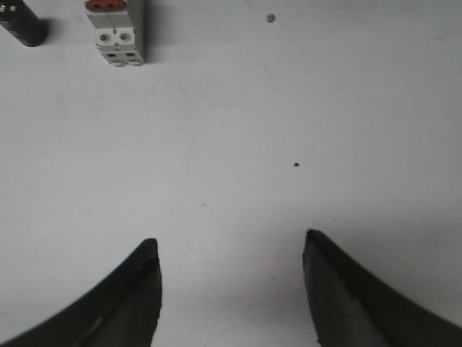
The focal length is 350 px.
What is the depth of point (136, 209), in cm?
33.9
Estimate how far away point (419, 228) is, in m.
0.338
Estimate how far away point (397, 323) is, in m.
0.065
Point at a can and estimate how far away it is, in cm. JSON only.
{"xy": [22, 22], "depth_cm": 33.1}
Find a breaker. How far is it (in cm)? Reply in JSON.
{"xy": [116, 30], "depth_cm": 32.4}
